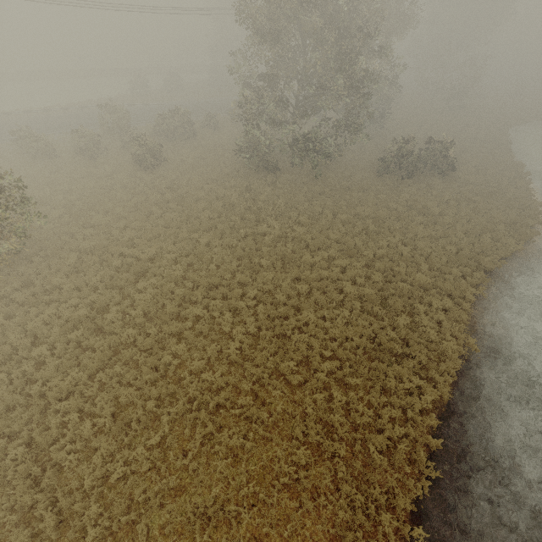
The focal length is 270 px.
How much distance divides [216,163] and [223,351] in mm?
20226

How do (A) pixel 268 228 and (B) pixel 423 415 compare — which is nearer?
(B) pixel 423 415

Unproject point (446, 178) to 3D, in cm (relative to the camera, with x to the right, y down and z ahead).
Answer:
(1645, -868, 2538)

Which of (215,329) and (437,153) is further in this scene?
(437,153)

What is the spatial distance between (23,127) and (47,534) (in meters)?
31.6

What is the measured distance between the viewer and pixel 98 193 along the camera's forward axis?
21469 mm

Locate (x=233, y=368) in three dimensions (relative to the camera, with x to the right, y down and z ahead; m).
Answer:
(-1.58, 4.10, 11.35)

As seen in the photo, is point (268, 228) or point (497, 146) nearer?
point (268, 228)

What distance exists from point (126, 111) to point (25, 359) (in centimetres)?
2856

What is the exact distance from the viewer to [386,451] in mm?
9469

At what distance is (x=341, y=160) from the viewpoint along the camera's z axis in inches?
1071

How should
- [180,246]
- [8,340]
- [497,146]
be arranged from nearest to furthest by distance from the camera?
[8,340], [180,246], [497,146]

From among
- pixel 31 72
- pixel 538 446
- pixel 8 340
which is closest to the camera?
pixel 538 446

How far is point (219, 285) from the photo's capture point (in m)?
14.9

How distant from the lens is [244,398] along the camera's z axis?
10102 millimetres

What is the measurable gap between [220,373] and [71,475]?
549 centimetres

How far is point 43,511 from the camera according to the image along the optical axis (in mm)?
7777

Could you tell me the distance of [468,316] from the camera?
14.0 metres

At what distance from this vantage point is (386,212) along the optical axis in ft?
67.8

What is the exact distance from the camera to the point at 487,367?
39.6 ft

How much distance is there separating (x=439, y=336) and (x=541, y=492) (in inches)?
228
